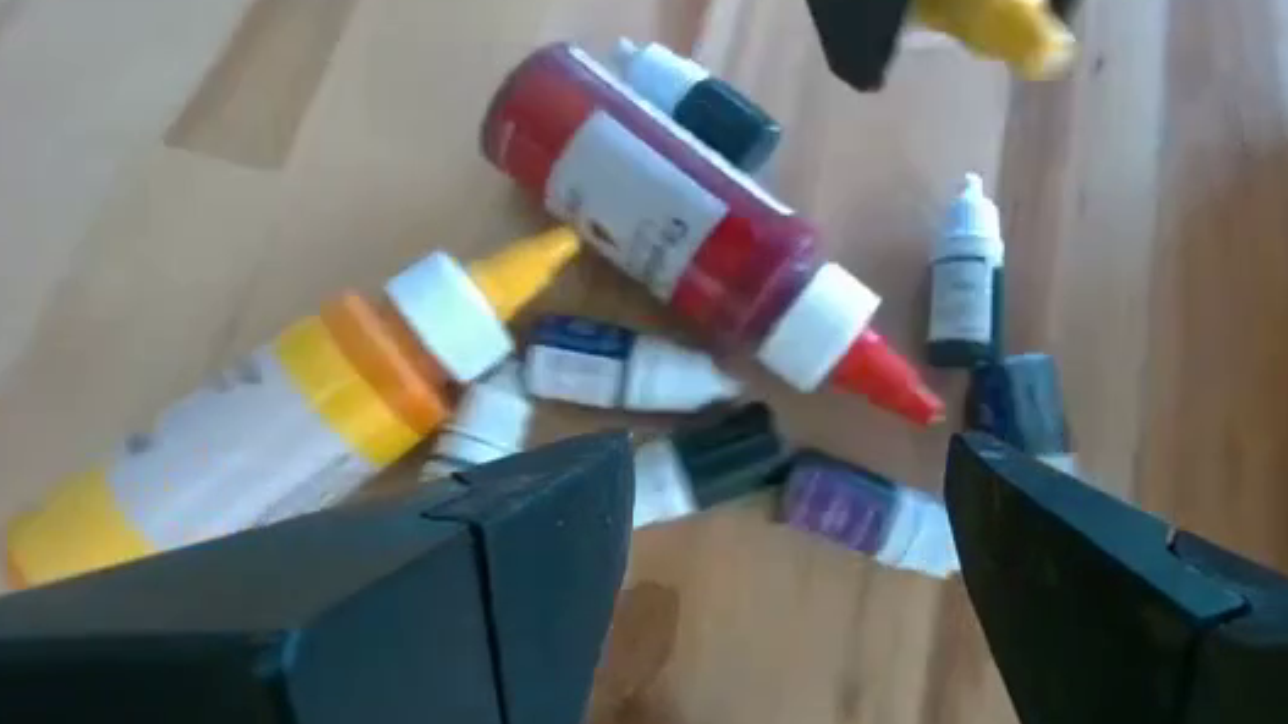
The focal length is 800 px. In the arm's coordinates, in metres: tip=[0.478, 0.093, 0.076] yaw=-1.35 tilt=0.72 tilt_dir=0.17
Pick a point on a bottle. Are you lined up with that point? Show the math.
Bottle: at (675, 216)
Going straight down, the gripper lands at: (753, 529)
Error right in the picture ≈ -0.019 m
Error up in the picture ≈ 0.061 m
Picture right, in the arm's axes = (cos(yaw), sin(yaw)) = (cos(-1.35), sin(-1.35)) = (0.219, -0.976)
Picture up, in the arm's axes = (-sin(yaw), cos(yaw)) = (0.976, 0.219)
Move = error right × picture right + error up × picture up = -0.019 × (0.219, -0.976) + 0.061 × (0.976, 0.219) = (0.055, 0.032) m
Goal = tip + move = (0.478, 0.093) + (0.055, 0.032) = (0.533, 0.125) m
Distance to move = √(0.055² + 0.032²) = 0.064 m
Lined up (within 0.02 m)? 0.064 ≥ 0.02, so no
